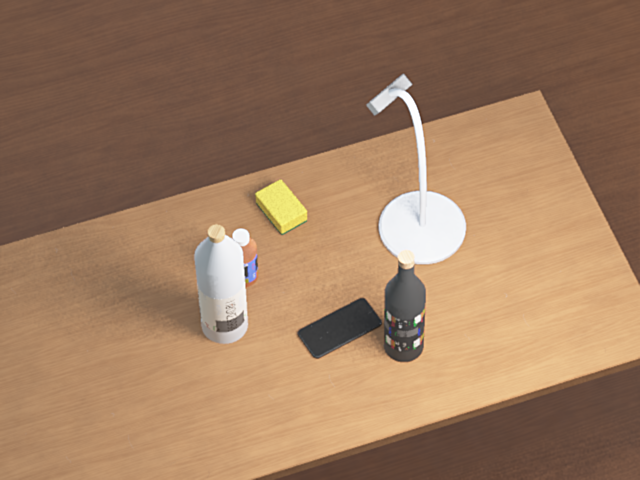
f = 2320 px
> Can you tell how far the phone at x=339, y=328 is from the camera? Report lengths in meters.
By my estimate, the phone at x=339, y=328 is 4.41 m from the camera.
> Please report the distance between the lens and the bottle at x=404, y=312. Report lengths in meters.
The distance from the camera to the bottle at x=404, y=312 is 4.23 m.
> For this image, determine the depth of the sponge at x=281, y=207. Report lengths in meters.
The depth of the sponge at x=281, y=207 is 4.53 m.
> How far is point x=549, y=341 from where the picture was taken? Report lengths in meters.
Looking through the camera, point x=549, y=341 is about 4.39 m away.
